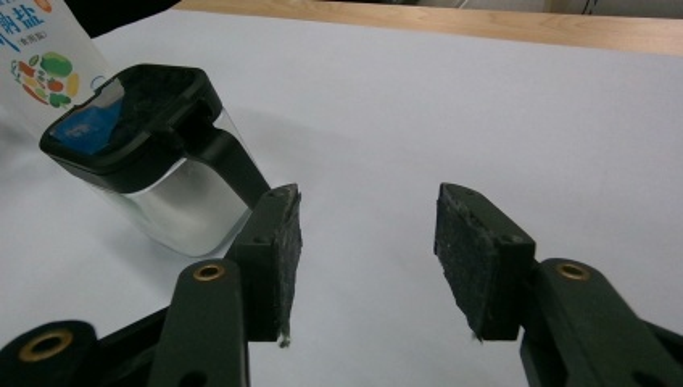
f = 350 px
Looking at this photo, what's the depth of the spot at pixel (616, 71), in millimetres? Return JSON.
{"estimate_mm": 238}
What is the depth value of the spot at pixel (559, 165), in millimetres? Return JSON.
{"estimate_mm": 200}
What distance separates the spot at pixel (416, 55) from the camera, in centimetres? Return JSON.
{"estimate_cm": 30.6}
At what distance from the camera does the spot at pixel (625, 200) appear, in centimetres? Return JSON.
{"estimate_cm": 17.7}
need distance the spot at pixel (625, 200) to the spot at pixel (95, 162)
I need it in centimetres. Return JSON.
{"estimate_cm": 25.5}
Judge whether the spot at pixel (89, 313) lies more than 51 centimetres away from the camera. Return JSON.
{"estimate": false}
